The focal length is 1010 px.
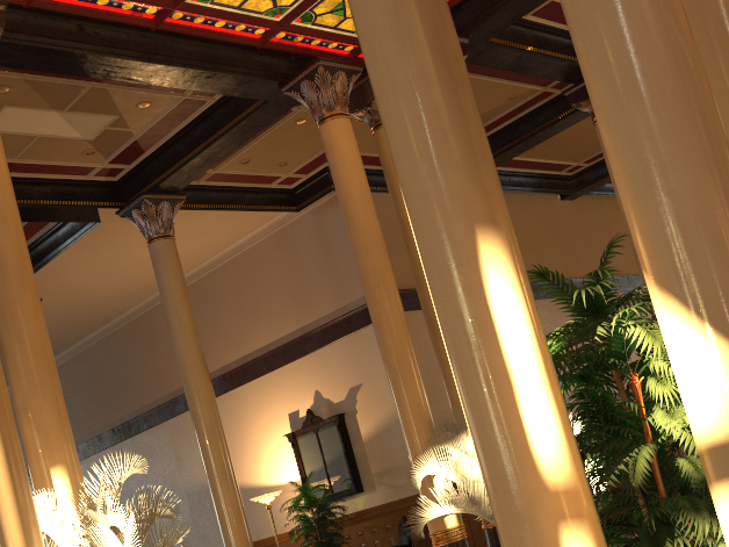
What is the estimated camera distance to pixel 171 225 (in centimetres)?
1321

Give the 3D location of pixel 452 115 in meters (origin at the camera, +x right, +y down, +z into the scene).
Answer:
(0.30, -0.55, 3.60)

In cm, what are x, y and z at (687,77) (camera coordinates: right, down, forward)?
(94, -57, 299)

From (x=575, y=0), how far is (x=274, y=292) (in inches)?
553

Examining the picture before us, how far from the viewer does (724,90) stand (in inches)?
144

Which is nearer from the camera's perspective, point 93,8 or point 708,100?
point 708,100

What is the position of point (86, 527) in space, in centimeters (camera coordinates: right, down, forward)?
(-183, 170, 670)

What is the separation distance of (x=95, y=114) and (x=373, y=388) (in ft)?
20.4

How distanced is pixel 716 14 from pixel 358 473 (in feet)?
41.8

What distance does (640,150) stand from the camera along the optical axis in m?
2.99

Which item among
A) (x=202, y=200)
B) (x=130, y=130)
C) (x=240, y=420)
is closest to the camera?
(x=130, y=130)

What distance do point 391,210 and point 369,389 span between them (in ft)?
9.06

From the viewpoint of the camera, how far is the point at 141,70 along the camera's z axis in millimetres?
9924

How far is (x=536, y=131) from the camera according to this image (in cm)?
1500

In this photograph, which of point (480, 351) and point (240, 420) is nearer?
point (480, 351)

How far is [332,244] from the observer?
15987mm

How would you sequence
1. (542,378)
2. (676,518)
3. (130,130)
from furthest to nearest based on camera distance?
(130,130) → (676,518) → (542,378)

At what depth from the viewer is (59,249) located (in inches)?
562

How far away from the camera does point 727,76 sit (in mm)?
3655

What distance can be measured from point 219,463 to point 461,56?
9.46 m

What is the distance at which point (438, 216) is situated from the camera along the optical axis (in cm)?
354

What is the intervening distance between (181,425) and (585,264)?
816 cm

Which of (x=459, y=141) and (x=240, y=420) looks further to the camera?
(x=240, y=420)
